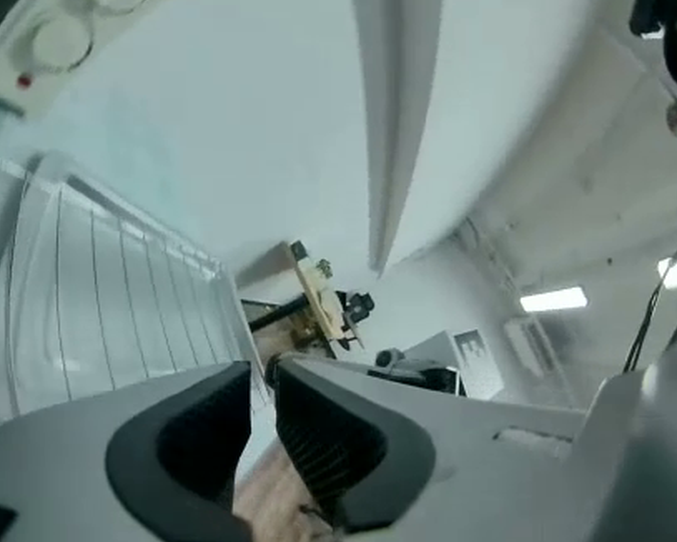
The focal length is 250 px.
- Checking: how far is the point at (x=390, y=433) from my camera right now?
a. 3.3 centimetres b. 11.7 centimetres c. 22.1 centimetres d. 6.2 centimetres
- d
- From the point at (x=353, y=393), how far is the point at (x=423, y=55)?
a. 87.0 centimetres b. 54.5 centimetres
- a
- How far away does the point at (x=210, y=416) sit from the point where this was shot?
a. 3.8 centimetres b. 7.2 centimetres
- b
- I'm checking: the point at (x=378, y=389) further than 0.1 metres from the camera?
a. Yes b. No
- b
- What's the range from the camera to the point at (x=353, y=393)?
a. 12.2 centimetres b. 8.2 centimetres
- b
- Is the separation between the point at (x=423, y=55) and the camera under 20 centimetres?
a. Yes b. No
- b
